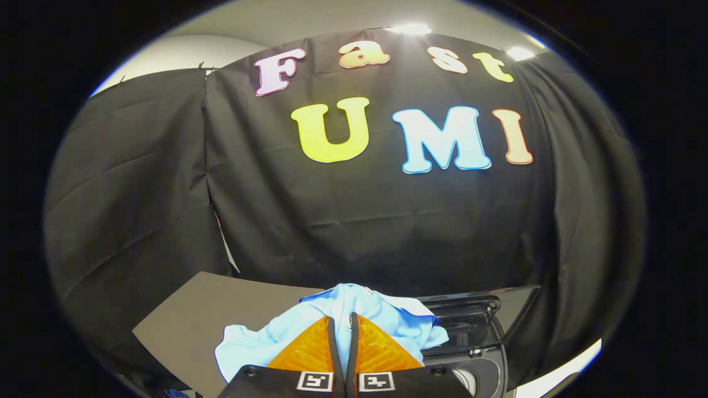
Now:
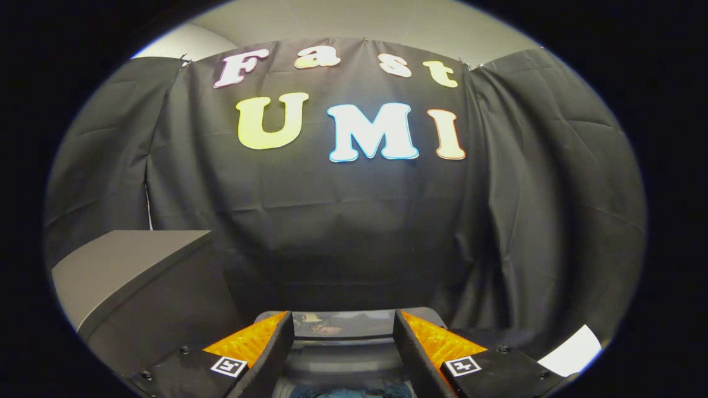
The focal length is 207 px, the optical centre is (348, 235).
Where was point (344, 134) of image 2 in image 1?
[414, 143]
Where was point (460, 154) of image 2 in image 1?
[528, 157]
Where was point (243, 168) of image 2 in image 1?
[314, 183]
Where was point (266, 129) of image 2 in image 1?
[331, 140]
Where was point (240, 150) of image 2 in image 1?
[308, 164]
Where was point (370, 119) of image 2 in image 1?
[439, 126]
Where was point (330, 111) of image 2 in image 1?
[395, 117]
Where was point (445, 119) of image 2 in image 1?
[511, 120]
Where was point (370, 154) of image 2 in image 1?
[444, 164]
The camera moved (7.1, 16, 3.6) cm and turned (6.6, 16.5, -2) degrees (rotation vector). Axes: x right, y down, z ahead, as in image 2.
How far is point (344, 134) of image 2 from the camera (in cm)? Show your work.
Same point in image 1: (414, 143)
Lens distortion: too large to triangulate
Depth by eye ~ 75.9 cm
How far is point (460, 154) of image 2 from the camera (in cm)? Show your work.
Same point in image 1: (528, 157)
Lens distortion: too large to triangulate
Depth by eye ~ 80.0 cm
